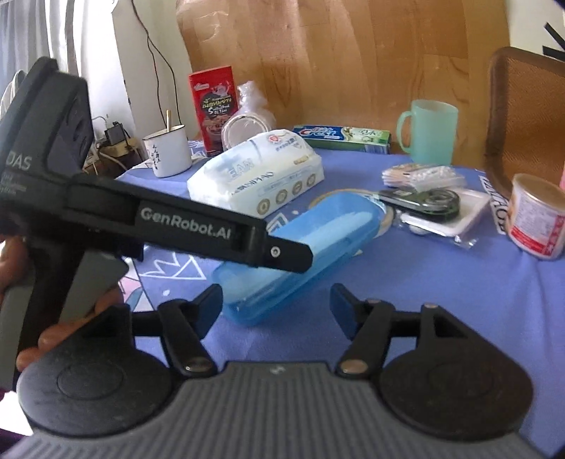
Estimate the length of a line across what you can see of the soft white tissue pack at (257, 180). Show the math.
Real size: about 8.5 cm
Edges: (235, 146), (276, 210)
Size in pixels = sqrt((276 - 235)^2 + (210 - 146)^2) = 76 px
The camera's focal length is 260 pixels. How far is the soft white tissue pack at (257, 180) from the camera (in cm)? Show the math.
Depth = focal length * real size / size in pixels = 260 * 8.5 / 76 = 29.1 cm
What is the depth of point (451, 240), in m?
0.203
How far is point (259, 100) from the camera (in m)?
0.458
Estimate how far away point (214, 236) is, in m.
0.091
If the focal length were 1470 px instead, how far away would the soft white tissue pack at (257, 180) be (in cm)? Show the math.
Depth = focal length * real size / size in pixels = 1470 * 8.5 / 76 = 164.4 cm
